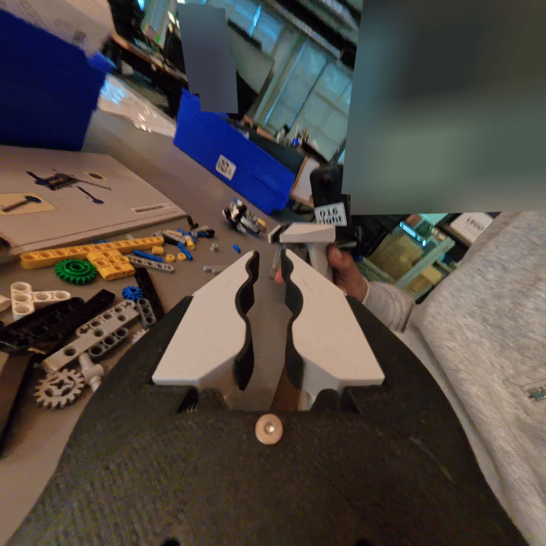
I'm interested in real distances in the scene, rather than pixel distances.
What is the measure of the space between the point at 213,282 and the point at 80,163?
0.27 meters

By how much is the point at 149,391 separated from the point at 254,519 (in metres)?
0.04

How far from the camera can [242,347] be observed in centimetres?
7.3

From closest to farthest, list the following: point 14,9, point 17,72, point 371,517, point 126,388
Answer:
point 371,517, point 126,388, point 14,9, point 17,72

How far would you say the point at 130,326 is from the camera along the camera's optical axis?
0.15 meters

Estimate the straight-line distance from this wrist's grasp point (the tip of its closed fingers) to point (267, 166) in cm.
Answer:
37.0

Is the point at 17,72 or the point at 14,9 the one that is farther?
the point at 17,72

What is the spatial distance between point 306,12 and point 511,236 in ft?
21.29

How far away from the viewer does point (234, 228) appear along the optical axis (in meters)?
0.36

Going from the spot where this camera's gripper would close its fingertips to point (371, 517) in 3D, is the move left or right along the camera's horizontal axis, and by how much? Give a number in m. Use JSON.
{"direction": "right", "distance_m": 0.017}

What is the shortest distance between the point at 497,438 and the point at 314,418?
18.1 cm

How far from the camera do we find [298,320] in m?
0.08

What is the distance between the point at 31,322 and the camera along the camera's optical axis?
0.12 m

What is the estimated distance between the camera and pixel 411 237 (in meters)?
4.39

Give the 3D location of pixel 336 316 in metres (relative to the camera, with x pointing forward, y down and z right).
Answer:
(0.084, 0.016, 0.023)

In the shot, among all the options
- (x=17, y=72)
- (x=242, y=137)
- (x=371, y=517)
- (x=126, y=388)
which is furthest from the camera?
(x=242, y=137)

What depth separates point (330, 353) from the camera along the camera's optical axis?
71 mm

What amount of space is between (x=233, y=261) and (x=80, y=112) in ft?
0.74

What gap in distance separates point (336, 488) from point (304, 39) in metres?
7.08

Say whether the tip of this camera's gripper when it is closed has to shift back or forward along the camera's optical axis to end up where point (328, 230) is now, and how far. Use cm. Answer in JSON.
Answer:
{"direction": "forward", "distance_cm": 5.0}

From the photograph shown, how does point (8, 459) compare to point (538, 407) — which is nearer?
point (8, 459)

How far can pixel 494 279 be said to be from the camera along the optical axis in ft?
0.65

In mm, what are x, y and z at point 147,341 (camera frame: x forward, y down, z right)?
(75, 22, -41)

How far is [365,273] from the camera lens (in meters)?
3.73

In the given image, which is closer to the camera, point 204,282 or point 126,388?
point 126,388

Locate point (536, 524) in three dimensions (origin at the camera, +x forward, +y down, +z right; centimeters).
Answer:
(12.0, 13.2, 13.8)

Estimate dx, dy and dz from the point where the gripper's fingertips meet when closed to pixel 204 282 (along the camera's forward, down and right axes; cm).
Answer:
(7.7, 2.4, -6.9)
